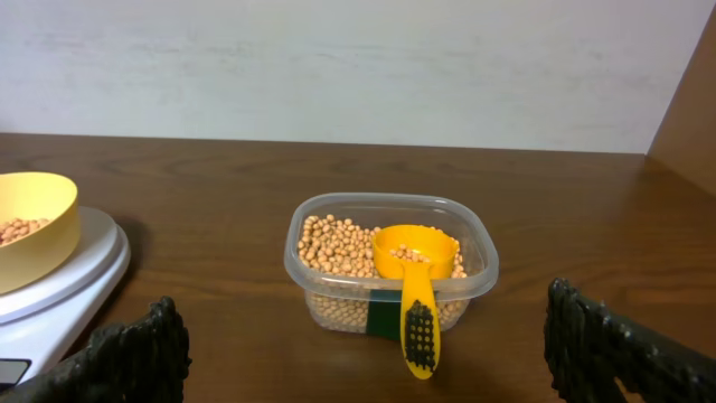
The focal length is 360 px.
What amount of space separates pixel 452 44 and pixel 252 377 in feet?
1.696

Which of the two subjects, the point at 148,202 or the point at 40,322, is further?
the point at 148,202

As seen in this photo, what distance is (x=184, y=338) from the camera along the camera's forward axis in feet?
0.312

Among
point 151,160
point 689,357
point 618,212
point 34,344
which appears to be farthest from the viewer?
point 151,160

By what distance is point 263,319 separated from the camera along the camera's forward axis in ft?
0.986

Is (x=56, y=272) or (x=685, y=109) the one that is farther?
(x=685, y=109)

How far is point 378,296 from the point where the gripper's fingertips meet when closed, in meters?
0.148

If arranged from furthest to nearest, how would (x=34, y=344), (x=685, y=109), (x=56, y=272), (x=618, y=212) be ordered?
(x=685, y=109), (x=618, y=212), (x=56, y=272), (x=34, y=344)

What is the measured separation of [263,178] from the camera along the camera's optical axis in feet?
1.656

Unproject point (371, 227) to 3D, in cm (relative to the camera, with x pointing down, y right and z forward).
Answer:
(2.6, 1.6, 33.9)

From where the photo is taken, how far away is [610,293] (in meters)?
0.347

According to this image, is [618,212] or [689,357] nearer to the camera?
[689,357]

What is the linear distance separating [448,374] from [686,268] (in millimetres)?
317

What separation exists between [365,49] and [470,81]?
17.6 cm

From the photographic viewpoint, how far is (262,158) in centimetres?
55.5

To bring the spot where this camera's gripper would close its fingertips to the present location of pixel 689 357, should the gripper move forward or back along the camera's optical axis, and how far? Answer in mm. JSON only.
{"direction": "back", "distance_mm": 35}

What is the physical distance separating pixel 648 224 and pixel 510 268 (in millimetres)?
233

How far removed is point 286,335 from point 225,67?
427 mm

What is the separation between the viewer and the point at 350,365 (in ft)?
0.885

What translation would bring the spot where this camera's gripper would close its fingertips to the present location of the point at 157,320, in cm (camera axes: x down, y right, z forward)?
(-0.7, -4.6, -1.1)

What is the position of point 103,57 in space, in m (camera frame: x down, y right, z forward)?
(-0.211, -0.373, 0.533)

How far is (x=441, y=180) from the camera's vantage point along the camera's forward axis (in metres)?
0.528

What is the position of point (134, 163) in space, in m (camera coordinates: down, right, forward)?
(-0.051, -0.316, 0.519)

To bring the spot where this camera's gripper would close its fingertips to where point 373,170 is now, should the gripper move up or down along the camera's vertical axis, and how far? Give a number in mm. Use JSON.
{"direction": "up", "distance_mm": 78}

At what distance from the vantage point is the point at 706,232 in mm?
450

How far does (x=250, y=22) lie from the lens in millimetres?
520

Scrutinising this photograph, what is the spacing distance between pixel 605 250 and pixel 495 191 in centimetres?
15.0
